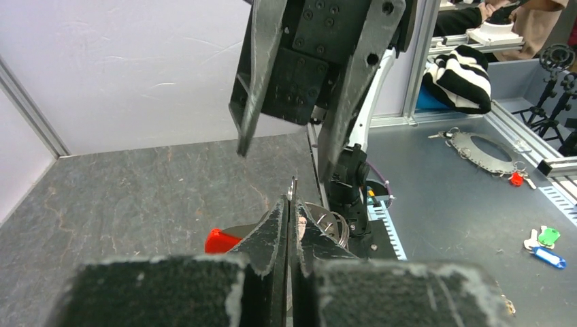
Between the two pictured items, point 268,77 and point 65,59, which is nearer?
point 268,77

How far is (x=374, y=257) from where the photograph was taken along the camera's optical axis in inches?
20.78

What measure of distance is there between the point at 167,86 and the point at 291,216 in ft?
2.466

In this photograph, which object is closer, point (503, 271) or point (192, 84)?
point (503, 271)

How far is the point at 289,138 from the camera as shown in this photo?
821mm

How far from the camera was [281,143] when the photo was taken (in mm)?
805

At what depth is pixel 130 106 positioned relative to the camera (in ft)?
2.577

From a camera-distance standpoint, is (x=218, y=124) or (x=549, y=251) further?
(x=218, y=124)

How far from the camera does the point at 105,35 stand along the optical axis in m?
0.667

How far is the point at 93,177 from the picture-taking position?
2.441ft

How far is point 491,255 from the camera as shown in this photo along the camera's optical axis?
1.694 feet

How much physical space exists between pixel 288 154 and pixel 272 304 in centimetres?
71.4

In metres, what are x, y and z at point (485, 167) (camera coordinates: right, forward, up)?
(0.444, 0.674, -0.008)

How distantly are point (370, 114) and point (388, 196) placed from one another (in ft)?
0.648

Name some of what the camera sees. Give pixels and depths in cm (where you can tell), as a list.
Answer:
- red tag [220, 240]
- blue key [550, 258]: 49.9 cm
- black ring plate [485, 149]

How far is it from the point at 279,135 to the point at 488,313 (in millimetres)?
814

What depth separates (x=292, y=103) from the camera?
0.214m

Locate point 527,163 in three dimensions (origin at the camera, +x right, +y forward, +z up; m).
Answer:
(0.553, 0.687, 0.003)
